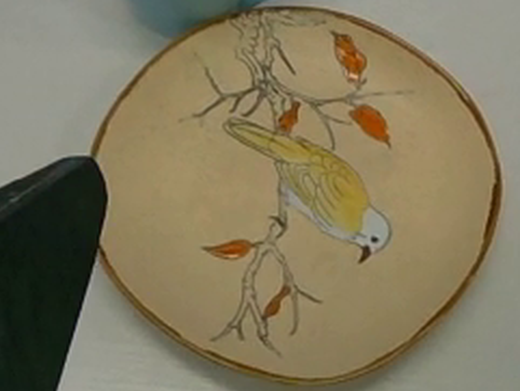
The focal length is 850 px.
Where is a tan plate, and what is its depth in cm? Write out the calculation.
Position in the image: (298, 193)
Opposite edges: (133, 81), (455, 303)
Apparent size = √((455 - 133)² + (303 - 81)²) = 391 px
Physical size ≈ 19.3 cm
Depth = focal length · physical size / apparent size = 850 · 19.3 / 391 = 42.0 cm
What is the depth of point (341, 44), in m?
0.46
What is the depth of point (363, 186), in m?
0.43
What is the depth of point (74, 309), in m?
0.14
